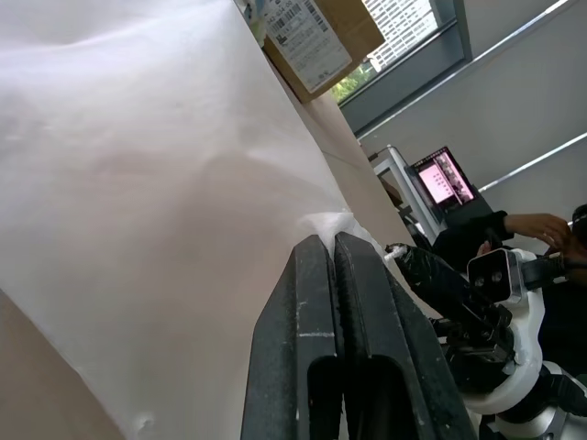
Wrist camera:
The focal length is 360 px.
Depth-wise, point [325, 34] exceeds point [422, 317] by 0.42 meters.
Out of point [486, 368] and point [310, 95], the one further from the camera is point [310, 95].
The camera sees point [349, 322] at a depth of 0.06 meters.
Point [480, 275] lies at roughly 0.27 meters from the camera.
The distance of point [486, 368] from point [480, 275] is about 0.07 meters.
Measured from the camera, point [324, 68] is 0.50 meters away.
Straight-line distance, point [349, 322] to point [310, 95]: 0.51 meters.
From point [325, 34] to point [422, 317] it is 0.50 meters.
